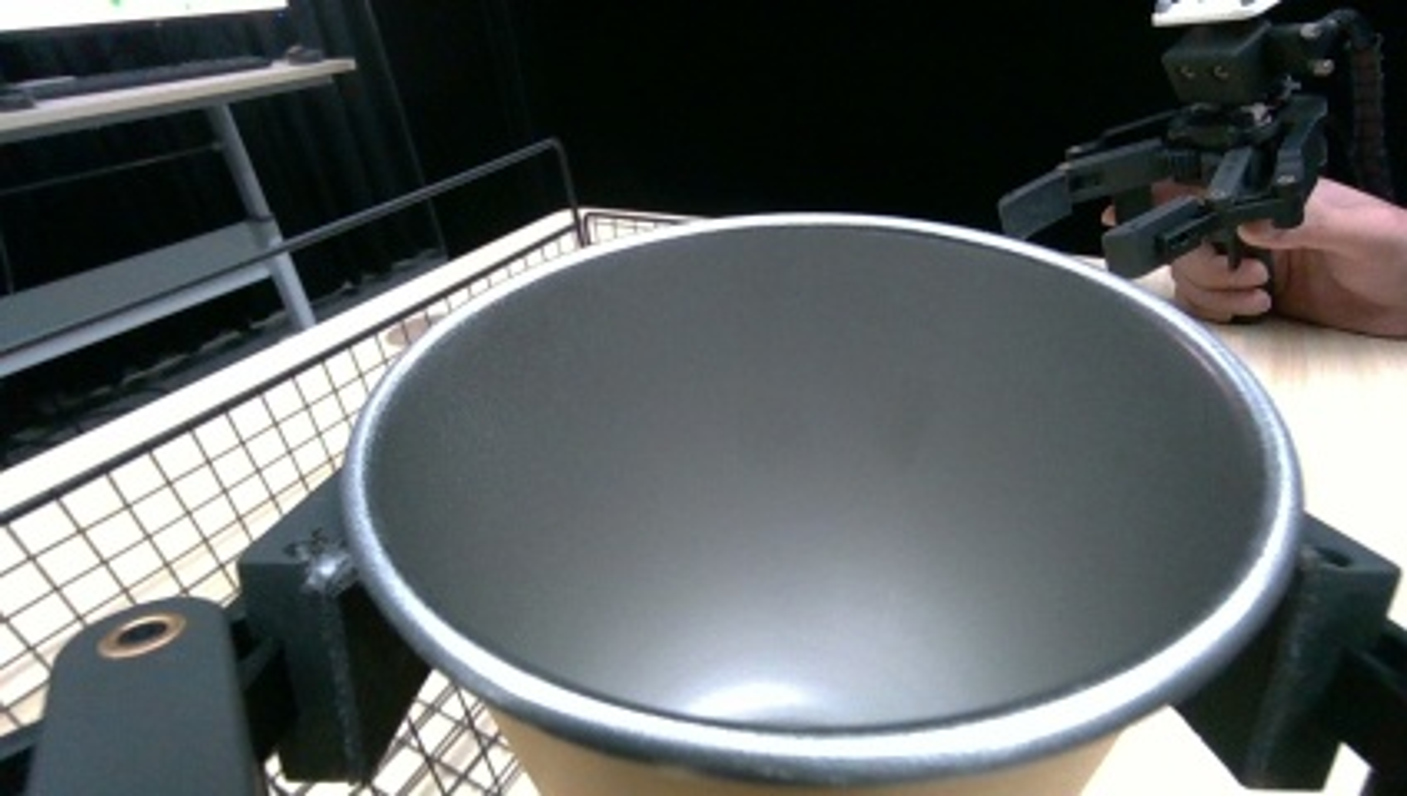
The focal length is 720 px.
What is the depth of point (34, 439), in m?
1.805
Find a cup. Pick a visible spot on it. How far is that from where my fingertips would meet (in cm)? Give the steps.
Where the fingertips would meet: at (765, 446), depth ~ 11.4 cm
Cup: at (814, 499), depth ~ 11.7 cm
Ahead = object depth - fingertip depth = 11.7 - 11.4 = 0.3 cm
Right of the fingertips ~ 0.8 cm
Down from the fingertips ~ 0.9 cm
Distance = sqrt(ahead**2 + right**2 + down**2) = sqrt(0.3**2 + 0.8**2 + 0.9**2) = 1.2 cm
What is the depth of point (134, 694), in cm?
5.4
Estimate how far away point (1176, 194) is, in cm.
36.7
